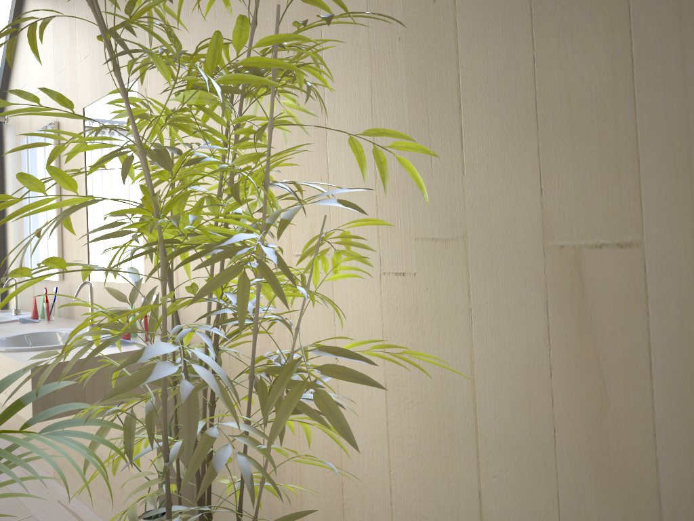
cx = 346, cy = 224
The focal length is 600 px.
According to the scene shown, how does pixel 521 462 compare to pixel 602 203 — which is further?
pixel 521 462

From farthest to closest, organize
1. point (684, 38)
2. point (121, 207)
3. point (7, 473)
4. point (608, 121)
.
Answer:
point (121, 207), point (608, 121), point (684, 38), point (7, 473)

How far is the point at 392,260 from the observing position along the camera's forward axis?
145cm

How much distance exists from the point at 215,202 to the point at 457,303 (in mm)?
657

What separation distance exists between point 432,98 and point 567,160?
36 cm

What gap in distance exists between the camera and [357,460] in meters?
1.55

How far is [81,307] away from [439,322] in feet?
7.62

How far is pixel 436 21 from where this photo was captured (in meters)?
1.34

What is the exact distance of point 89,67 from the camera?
2929 millimetres

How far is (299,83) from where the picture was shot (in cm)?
105

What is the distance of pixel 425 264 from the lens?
1372mm

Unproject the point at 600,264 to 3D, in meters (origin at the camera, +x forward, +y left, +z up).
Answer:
(1.07, -0.45, -0.07)

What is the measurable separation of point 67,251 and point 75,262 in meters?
0.14

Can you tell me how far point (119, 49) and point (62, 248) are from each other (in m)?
1.22

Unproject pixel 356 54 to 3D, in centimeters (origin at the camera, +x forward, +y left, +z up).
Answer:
(153, -3, 43)

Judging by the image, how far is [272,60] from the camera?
824 millimetres

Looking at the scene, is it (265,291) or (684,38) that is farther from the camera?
(265,291)

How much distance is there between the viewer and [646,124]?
1012 mm

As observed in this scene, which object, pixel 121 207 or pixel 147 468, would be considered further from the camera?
pixel 121 207

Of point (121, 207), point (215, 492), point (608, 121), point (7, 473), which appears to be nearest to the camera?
point (7, 473)

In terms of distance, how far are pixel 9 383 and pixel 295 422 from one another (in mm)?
1003

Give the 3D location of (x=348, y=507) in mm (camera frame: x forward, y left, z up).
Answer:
(1579, -4, -743)

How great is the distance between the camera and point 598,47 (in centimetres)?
107
